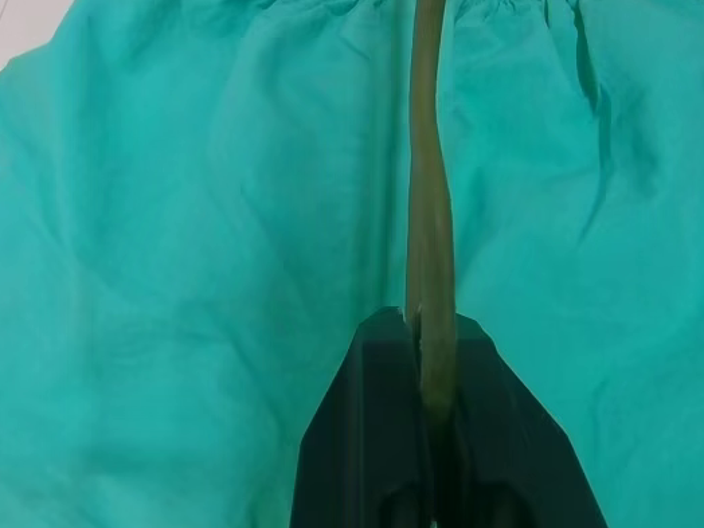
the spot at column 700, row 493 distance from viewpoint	0.16 m
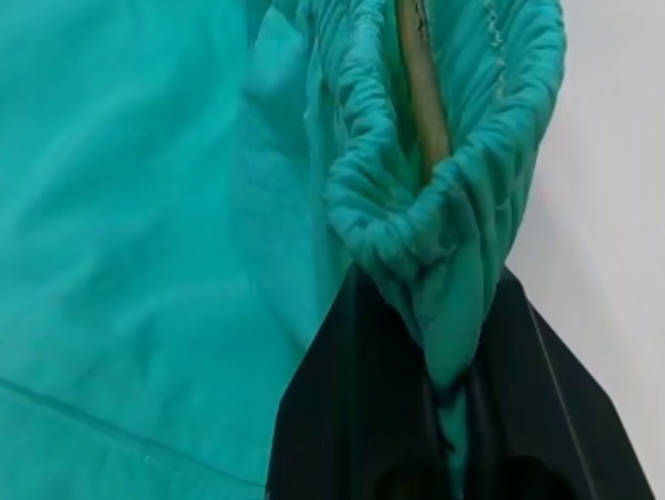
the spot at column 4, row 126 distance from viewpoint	0.20 m
